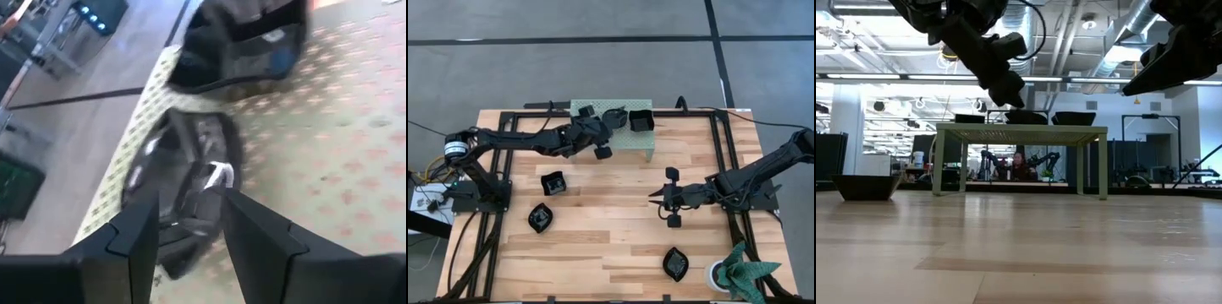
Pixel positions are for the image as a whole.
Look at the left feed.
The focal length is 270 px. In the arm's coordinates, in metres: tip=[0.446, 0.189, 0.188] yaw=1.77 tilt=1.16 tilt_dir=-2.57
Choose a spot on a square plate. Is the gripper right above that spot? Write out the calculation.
Square plate: pixel (240, 42)
Spot straight below the gripper: (253, 242)
Error right in the picture ≈ 0.028 m, ignoring height (the point only appears left of the landing spot because of the viewpoint)
Error up in the picture ≈ 0.143 m
Picture right, in the arm's axes = (cos(yaw), sin(yaw)) = (cos(1.77), sin(1.77)) = (-0.198, 0.980)
Picture up, in the arm's axes = (-sin(yaw), cos(yaw)) = (-0.980, -0.198)
Move = error right × picture right + error up × picture up = 0.028 × (-0.198, 0.980) + 0.143 × (-0.980, -0.198) = (-0.146, -0.001) m
Target = tip + move = (0.446, 0.189) + (-0.146, -0.001) = (0.300, 0.188) m
Length of the move = √((-0.146)² + (-0.001)²) = 0.146 m
Lined up (within 0.02 m)? 0.146 ≥ 0.02, so no
